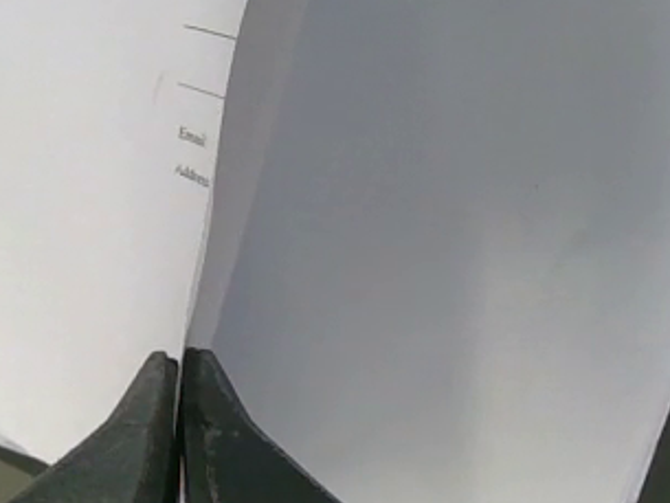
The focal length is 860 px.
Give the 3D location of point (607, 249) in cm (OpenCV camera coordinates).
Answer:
(5.2, 0.0, 17.8)

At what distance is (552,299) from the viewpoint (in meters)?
0.185

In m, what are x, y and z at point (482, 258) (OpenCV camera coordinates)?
(0.030, 0.001, 0.188)

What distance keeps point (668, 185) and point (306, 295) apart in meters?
0.081

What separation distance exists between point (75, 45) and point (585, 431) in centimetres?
14.8

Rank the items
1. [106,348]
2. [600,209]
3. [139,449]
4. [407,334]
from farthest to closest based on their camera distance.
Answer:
[106,348] > [407,334] > [600,209] > [139,449]

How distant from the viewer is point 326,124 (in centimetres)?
19.1

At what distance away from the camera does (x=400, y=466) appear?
21.2cm

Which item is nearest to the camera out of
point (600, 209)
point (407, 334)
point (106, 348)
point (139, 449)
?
point (139, 449)

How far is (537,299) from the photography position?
0.187 m

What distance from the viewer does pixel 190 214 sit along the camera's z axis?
0.696 feet

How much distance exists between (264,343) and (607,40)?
105 mm

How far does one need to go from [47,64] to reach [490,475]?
0.484 feet

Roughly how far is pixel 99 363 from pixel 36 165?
0.059 m

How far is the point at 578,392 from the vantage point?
7.45 inches

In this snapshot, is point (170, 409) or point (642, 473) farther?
point (642, 473)

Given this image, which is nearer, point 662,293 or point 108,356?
point 662,293

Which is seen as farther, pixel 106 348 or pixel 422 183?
pixel 106 348

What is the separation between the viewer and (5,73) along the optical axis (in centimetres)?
21.9

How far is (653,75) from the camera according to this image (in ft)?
0.541

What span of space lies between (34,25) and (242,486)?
0.533ft

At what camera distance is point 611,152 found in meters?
0.172

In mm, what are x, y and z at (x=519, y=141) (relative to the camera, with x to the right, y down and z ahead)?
(36, -22, 177)
